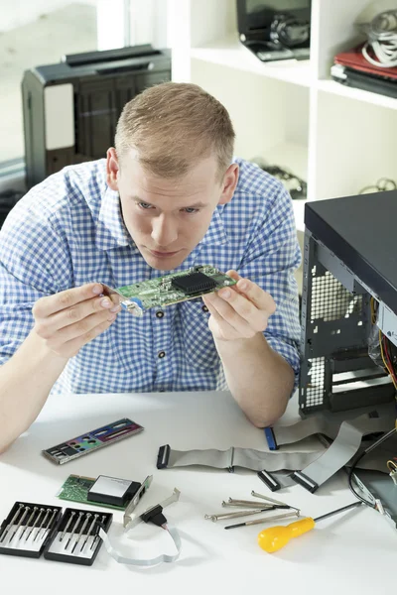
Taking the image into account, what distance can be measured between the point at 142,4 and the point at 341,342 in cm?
204

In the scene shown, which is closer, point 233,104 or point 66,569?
point 66,569

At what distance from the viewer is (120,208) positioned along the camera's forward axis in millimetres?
1594

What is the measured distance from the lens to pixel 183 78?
2617 millimetres

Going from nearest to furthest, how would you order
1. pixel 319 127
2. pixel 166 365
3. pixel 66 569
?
pixel 66 569 → pixel 166 365 → pixel 319 127

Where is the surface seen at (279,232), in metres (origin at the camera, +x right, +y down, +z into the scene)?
(0.16, -0.13, 1.69)

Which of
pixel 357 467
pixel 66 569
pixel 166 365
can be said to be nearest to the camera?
pixel 66 569

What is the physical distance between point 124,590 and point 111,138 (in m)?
1.93

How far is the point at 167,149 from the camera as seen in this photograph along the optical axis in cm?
139

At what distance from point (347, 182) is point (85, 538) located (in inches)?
59.2

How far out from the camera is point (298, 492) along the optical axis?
129cm

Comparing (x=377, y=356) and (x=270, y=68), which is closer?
(x=377, y=356)

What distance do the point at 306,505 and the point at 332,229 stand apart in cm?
40

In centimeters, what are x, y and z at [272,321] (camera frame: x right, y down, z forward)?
(14, 5, 163)

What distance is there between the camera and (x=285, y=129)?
112 inches

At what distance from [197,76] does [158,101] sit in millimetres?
1193

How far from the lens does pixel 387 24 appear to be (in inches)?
83.4

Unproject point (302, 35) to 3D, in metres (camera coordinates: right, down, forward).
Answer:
(0.29, -0.74, 2.46)

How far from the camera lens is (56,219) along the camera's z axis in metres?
1.60

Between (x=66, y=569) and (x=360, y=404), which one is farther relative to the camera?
(x=360, y=404)

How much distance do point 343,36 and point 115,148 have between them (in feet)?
3.22

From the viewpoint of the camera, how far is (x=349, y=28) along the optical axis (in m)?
2.23

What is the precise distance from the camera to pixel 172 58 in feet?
8.76
